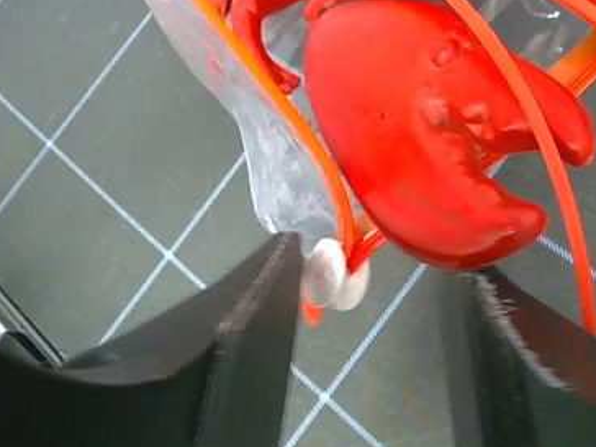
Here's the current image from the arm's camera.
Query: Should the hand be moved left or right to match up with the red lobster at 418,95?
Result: I'd say right.
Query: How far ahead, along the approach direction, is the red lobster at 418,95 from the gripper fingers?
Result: 1.4 cm forward.
